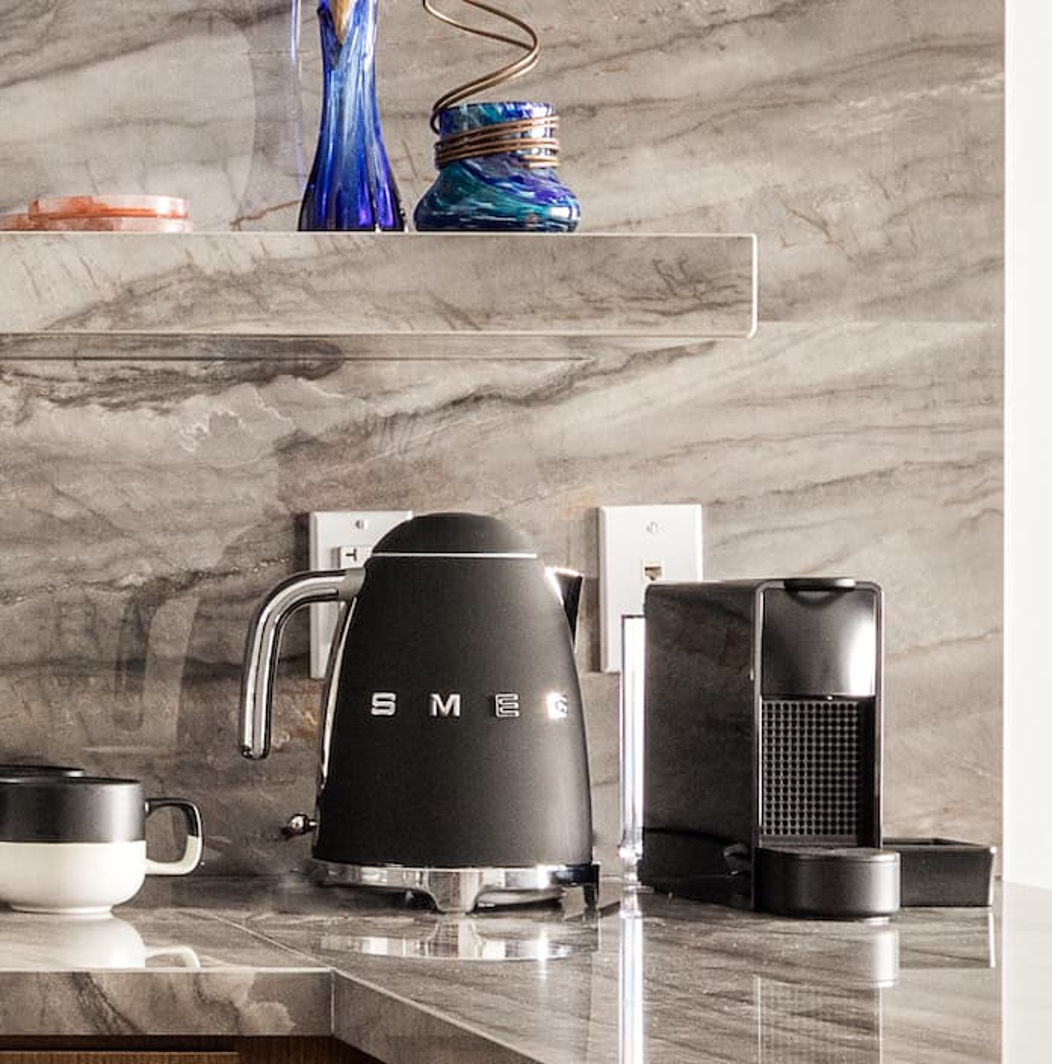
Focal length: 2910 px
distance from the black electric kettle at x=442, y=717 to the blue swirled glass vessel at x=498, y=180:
0.4 meters
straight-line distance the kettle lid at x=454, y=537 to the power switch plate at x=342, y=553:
0.2 meters
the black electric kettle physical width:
0.2 meters
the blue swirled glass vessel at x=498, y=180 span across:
0.1 meters
